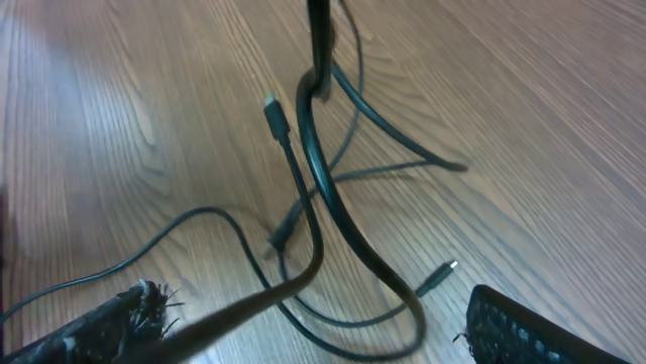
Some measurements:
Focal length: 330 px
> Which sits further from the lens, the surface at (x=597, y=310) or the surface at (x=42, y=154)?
The surface at (x=42, y=154).
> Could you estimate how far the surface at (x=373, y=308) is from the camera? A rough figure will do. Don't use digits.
Two hundred seventy-three millimetres.
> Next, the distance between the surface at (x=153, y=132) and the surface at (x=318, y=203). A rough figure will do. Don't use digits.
Two hundred twenty-five millimetres.
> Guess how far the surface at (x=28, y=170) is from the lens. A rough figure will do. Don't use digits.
Four hundred six millimetres.
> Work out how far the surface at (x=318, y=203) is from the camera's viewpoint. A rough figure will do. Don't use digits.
Three hundred seventeen millimetres.
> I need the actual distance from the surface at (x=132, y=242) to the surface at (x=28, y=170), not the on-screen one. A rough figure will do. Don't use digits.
One hundred ninety-eight millimetres.
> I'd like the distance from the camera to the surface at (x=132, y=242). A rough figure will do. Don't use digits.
Three hundred forty millimetres.
